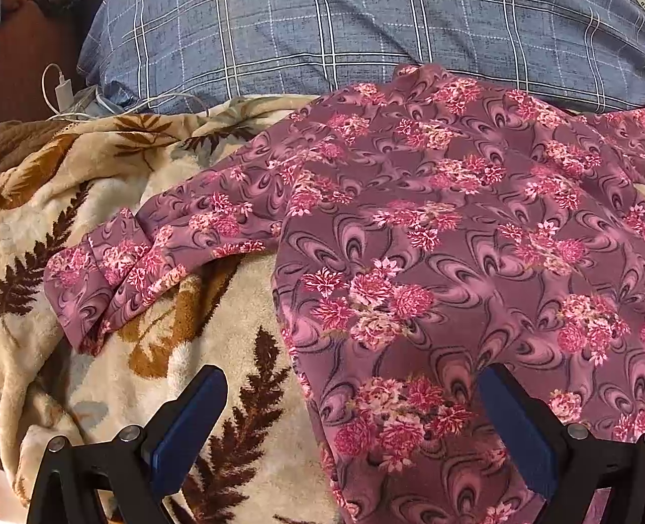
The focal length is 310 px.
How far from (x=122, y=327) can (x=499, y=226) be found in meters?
0.370

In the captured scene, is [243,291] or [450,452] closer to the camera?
[450,452]

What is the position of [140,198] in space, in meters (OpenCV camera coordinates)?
(-0.267, -0.093, 0.390)

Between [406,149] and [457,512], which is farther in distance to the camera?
[406,149]

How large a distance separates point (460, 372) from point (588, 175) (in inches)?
11.14

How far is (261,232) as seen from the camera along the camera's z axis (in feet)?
0.921

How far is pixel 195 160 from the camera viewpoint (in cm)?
40.1

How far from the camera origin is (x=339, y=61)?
44.5cm

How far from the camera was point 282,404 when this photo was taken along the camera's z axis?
0.198m

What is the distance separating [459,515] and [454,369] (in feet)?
0.329

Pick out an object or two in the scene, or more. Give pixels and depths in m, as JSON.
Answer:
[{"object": "cream leaf-print blanket", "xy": [148, 340], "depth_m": 0.246}, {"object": "blue plaid pillow", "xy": [374, 24], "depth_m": 0.405}]

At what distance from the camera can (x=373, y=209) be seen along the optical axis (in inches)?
10.55

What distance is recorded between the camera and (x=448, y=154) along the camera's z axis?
12.65 inches

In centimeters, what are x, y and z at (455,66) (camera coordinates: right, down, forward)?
(22.6, -35.1, 43.3)

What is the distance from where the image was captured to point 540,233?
9.37 inches

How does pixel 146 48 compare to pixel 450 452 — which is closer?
pixel 450 452

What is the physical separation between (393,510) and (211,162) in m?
0.433

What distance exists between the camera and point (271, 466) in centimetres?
17.4
